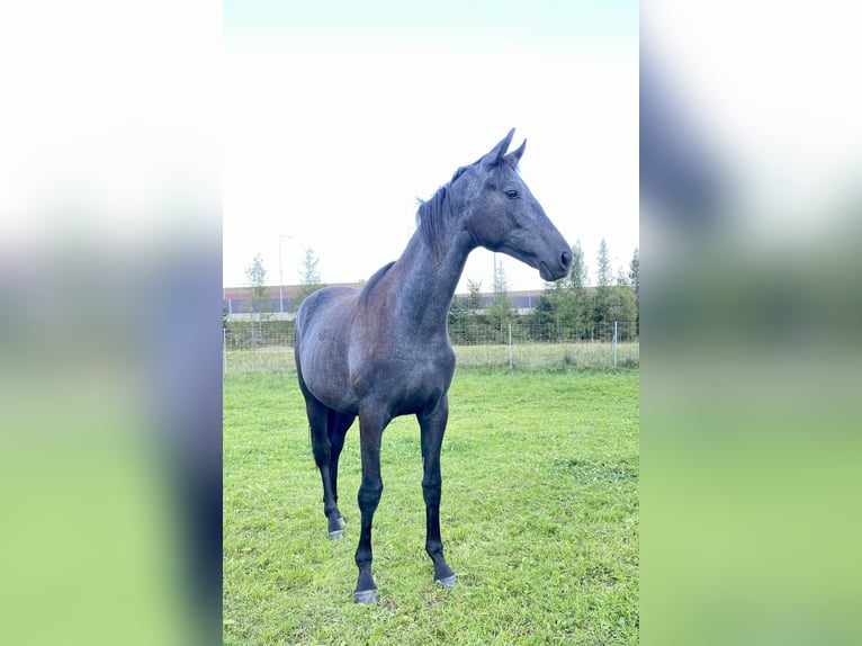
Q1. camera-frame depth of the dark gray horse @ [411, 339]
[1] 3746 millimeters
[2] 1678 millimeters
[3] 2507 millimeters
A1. 3

